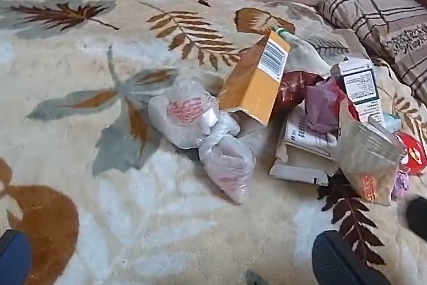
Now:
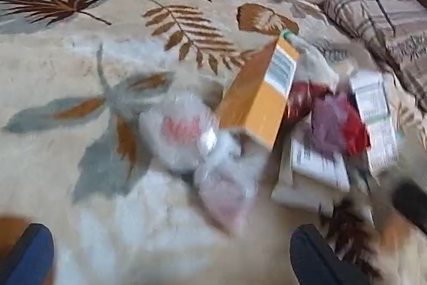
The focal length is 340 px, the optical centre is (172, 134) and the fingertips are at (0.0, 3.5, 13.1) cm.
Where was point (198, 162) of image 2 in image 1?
[202, 139]
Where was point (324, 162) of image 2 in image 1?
[318, 139]
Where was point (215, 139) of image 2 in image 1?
[215, 118]
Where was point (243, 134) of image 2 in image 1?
[240, 113]
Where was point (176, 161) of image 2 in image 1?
[182, 139]
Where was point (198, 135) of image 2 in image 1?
[200, 115]
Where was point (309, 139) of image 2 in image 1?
[305, 123]
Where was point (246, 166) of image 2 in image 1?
[245, 143]
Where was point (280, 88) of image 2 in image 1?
[273, 74]
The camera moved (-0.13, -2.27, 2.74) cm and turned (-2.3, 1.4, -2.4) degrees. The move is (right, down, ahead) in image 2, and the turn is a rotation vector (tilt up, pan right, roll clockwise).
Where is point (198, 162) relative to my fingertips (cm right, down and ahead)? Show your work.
In image 1: (202, 139)
Lens distortion: small
Corrected for the turn = (202, 139) rotated by (2.3, -1.4, 2.4) degrees = (194, 126)
Parallax in y = 126 − 162 = -36 px
Pixels from centre = 126 − 134 = -8 px
Depth = (focal length × move down − pixels from centre × move ahead) ÷ parallax = (340 × (-2.27) − (-8) × 2.74) ÷ (-36) = (-771.8 − (-21.92)) ÷ (-36) = -749.88 ÷ (-36) = 20.8 cm
Right of the camera = (x − centre x) × depth ÷ focal length = (198 − 172) × 20.8 ÷ 340 = 1.6 cm
Down from the camera = (y − centre y) × depth ÷ focal length = (162 − 134) × 20.8 ÷ 340 = 1.7 cm
Offset = (right, down, depth) − fingertips = (1.6, 1.7, 20.8) − (0.0, 3.5, 13.1) = (1.6, -1.8, 7.7) cm
Between the fingers? no
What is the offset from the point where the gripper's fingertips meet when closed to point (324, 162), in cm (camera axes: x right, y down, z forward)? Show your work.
In image 1: (318, 139)
Lens distortion: noticeable, but triangulation still works here
Corrected for the turn = (318, 139) rotated by (2.3, -1.4, 2.4) degrees = (308, 131)
Parallax in y = 131 − 162 = -31 px
Pixels from centre = 131 − 134 = -3 px
Depth = (focal length × move down − pixels from centre × move ahead) ÷ parallax = (340 × (-2.27) − (-3) × 2.74) ÷ (-31) = (-771.8 − (-8.22)) ÷ (-31) = -763.58 ÷ (-31) = 24.6 cm
Right of the camera ≈ 11.9 cm
Down from the camera ≈ 2.1 cm
Offset = (right, down, depth) − fingertips = (11.9, 2.1, 24.6) − (0.0, 3.5, 13.1) = (11.9, -1.4, 11.5) cm
Between the fingers? no
